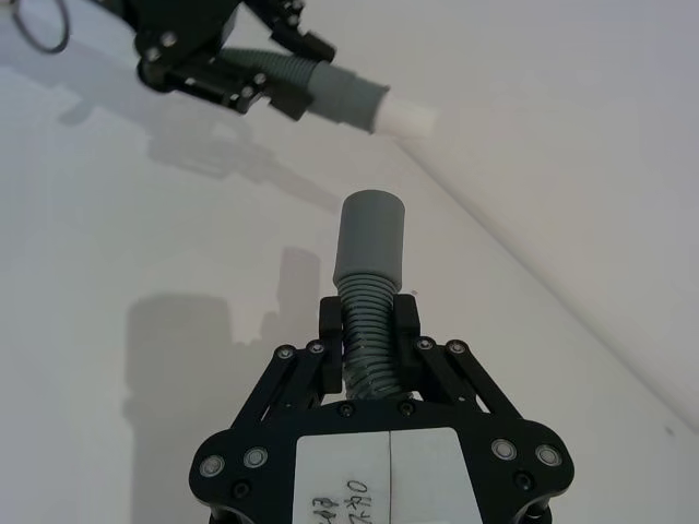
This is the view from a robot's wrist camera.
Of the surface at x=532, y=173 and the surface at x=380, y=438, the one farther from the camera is the surface at x=532, y=173.
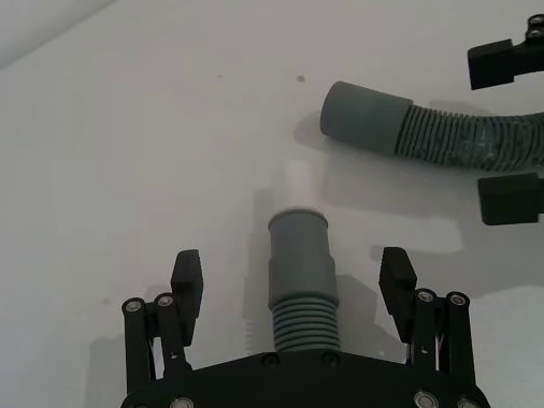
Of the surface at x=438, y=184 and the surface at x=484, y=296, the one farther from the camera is the surface at x=438, y=184.
